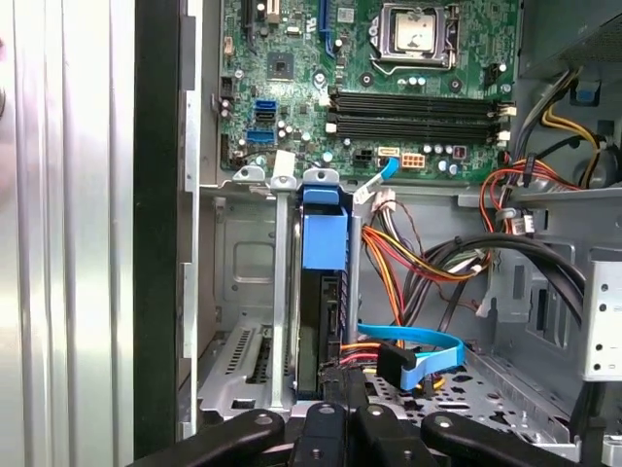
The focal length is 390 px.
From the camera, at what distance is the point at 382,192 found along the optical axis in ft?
1.11

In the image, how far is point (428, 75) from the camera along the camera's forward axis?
327 millimetres

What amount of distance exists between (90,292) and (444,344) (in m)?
0.31

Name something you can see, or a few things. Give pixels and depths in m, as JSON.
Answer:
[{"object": "disk", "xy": [321, 322], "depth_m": 0.196}]

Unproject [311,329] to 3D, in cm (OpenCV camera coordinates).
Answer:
(0.0, 4.6, 19.6)

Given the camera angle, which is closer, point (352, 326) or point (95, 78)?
point (352, 326)

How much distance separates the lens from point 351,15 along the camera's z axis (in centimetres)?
32.3

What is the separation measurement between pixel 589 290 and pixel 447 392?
0.395ft

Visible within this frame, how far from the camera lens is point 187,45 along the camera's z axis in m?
0.17

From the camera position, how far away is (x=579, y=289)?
8.99 inches

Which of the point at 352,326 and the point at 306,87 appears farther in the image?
the point at 306,87

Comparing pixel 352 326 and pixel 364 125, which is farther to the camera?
pixel 364 125

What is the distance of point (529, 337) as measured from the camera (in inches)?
11.74

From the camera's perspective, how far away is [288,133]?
1.069ft

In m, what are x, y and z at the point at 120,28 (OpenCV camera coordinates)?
(-0.166, -0.182, 0.330)

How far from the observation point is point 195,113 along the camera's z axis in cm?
17.3

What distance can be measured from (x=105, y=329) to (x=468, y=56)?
40.4 centimetres

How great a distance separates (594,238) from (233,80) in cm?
28.4
